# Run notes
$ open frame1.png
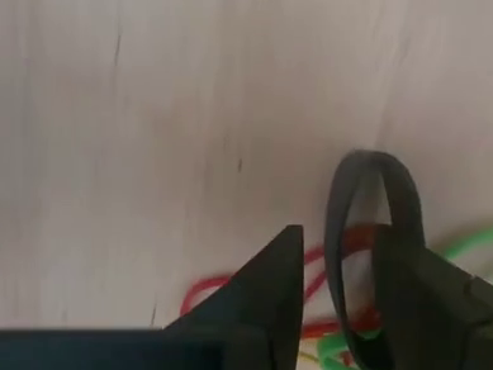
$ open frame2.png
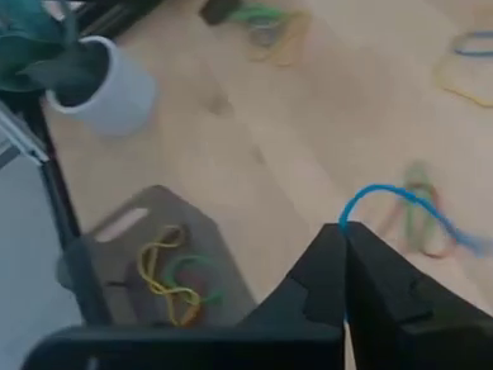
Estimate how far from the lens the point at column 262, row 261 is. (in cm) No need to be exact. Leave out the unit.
40

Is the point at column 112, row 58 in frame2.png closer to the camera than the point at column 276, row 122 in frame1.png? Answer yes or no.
no

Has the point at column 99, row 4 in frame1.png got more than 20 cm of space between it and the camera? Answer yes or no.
no

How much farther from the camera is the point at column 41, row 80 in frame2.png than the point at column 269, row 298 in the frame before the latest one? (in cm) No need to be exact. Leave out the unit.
34

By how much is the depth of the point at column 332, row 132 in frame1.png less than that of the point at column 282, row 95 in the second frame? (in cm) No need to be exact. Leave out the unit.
34

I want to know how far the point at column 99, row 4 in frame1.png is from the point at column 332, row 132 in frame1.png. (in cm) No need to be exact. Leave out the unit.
7

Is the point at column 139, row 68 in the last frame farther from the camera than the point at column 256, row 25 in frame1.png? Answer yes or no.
yes

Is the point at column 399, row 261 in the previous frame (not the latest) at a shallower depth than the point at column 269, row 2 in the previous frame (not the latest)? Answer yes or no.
yes

